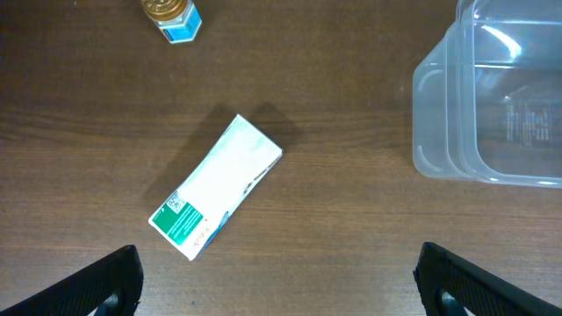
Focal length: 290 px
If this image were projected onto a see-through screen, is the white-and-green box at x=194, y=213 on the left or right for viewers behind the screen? right
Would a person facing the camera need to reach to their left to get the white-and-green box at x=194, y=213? no
